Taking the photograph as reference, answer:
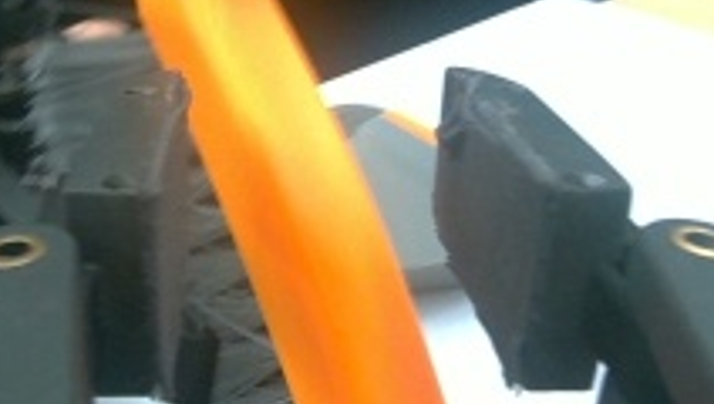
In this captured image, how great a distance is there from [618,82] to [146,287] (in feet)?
1.448

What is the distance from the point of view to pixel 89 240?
0.231 ft

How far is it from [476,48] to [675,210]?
0.695 feet

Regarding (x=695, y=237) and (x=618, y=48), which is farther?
(x=618, y=48)

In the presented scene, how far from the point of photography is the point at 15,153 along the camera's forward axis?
0.611 ft

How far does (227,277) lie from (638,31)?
44.1 centimetres

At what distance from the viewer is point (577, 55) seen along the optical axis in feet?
1.656

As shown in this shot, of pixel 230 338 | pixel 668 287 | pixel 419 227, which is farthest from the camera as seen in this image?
pixel 419 227

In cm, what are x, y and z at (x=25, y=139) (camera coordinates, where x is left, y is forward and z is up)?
(9.0, 18.8, 1.7)

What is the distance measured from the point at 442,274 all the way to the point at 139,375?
0.276 metres

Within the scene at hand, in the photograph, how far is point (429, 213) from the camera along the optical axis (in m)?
0.397

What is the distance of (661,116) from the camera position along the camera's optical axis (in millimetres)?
433

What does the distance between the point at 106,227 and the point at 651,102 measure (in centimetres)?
42.6

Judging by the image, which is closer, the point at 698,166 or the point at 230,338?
the point at 230,338

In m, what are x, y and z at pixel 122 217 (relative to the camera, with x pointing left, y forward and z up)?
(0.023, 0.070, -0.002)

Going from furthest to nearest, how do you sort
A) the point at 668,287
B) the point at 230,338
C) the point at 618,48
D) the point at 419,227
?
the point at 618,48 → the point at 419,227 → the point at 230,338 → the point at 668,287

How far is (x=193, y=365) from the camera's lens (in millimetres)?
151

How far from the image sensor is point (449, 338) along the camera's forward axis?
327 millimetres

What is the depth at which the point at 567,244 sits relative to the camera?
0.077 meters

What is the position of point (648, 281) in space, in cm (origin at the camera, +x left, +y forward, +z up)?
(-2.6, 7.1, -0.7)

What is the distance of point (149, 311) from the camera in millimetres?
75

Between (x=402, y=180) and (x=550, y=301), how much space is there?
13.45 inches

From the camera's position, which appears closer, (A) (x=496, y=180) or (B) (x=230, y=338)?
(A) (x=496, y=180)
